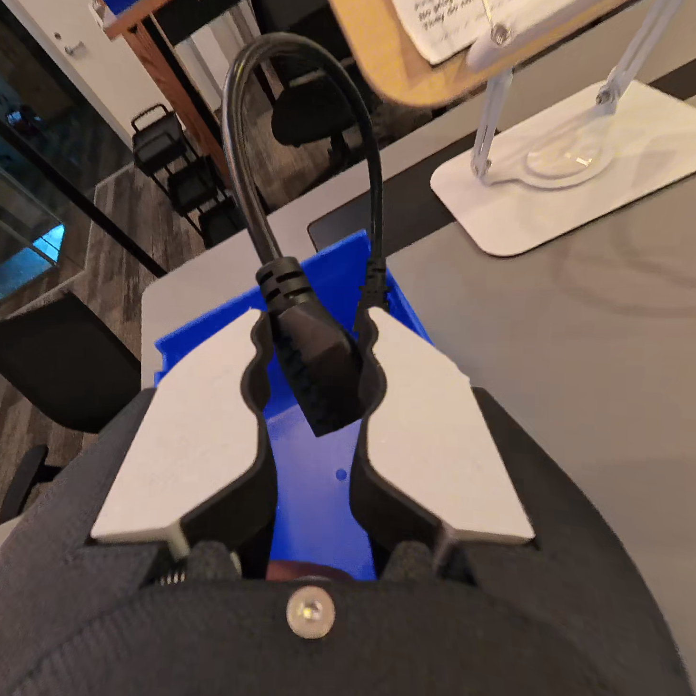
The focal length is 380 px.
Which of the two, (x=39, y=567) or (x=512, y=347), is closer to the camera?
(x=39, y=567)

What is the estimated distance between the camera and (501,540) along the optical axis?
0.064 meters

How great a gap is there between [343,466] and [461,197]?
1.024ft

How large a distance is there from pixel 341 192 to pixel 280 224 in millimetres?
94

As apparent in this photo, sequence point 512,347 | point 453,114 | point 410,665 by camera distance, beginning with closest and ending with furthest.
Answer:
point 410,665, point 512,347, point 453,114

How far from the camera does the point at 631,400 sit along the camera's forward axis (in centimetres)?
29.0

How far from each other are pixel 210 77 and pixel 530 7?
3.960m

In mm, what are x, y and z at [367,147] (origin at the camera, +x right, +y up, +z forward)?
(9, 105, 201)

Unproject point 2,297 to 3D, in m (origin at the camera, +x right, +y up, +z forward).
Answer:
(-3.005, 0.445, 3.042)

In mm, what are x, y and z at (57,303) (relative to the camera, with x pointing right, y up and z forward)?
(-687, 106, 839)

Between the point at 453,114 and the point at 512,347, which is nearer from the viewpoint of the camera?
the point at 512,347

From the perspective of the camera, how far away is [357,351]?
0.129 metres

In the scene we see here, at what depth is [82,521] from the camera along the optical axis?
60 millimetres

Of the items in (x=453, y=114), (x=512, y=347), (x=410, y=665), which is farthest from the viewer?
(x=453, y=114)

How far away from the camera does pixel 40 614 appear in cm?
4.9

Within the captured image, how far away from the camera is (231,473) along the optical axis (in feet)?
0.227

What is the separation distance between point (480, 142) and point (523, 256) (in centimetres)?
11.8

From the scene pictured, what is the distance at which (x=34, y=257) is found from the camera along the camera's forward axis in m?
3.175

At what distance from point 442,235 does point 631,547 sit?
0.304m

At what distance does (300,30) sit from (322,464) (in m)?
2.052

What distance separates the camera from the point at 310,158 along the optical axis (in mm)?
2545

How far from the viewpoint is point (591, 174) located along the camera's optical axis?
15.18 inches
